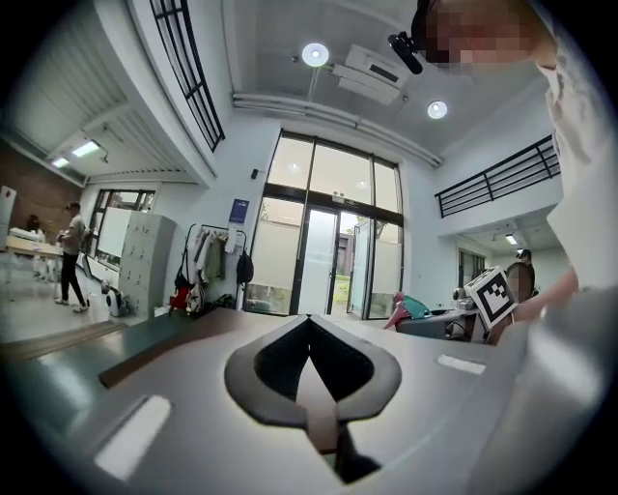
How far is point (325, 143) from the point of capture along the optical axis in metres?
3.393

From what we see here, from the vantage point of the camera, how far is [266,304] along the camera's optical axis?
2.607m

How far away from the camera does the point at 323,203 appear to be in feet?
9.936

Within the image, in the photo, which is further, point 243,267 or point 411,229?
point 411,229

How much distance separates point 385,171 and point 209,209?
4.513 metres

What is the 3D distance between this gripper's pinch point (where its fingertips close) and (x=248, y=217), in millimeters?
2639

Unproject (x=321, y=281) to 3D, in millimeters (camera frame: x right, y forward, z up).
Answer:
(228, 2855, -773)

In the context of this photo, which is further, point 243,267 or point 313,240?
point 313,240

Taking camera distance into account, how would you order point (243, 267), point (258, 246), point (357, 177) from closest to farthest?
point (243, 267) → point (258, 246) → point (357, 177)

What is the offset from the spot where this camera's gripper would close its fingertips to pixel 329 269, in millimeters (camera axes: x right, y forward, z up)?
(402, 2818, -478)

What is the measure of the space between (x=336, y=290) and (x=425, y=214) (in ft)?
10.225

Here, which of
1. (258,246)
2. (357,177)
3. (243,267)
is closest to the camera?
(243,267)

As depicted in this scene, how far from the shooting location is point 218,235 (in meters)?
2.003

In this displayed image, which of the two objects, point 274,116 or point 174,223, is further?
point 274,116

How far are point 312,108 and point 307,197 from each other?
2.287m

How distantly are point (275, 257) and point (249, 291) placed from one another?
0.823 meters

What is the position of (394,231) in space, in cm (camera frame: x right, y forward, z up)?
(214.8, 338.2, 29.8)

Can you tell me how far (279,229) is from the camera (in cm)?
285.2

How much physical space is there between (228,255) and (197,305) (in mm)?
925

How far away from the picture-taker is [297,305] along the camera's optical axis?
2.667 meters

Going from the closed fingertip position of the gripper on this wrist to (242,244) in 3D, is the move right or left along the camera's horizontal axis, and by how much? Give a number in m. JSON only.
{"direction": "left", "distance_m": 1.141}

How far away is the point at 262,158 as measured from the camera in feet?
8.812

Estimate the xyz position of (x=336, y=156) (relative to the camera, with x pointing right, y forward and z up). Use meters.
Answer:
(0.691, 3.395, 2.248)

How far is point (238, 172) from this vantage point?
8.286ft

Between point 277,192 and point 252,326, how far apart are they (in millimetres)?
2705

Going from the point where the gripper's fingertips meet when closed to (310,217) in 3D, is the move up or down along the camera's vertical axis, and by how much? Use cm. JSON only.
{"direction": "up", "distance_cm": 60.3}

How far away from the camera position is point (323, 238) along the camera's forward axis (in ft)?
9.839
